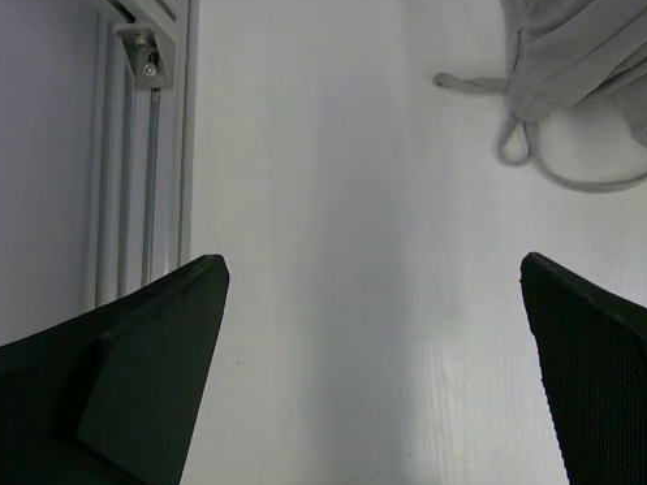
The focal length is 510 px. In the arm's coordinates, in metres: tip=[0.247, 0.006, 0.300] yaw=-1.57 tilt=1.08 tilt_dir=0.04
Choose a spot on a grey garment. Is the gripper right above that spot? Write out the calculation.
Grey garment: pixel (633, 5)
Spot straight below the gripper: (396, 295)
Error right in the picture ≈ 0.128 m
Error up in the picture ≈ 0.141 m
Picture right, in the arm's axes = (cos(yaw), sin(yaw)) = (cos(-1.57), sin(-1.57)) = (0.001, -1.000)
Picture up, in the arm's axes = (-sin(yaw), cos(yaw)) = (1.000, 0.001)
Move = error right * picture right + error up * picture up = 0.128 * (0.001, -1.000) + 0.141 * (1.000, 0.001) = (0.141, -0.128) m
Goal = tip + move = (0.247, 0.006) + (0.141, -0.128) = (0.388, -0.122) m
Length of the move = sqrt(0.141^2 + (-0.128)^2) = 0.190 m
Lined up (within 0.02 m)? 0.190 >= 0.02, so no
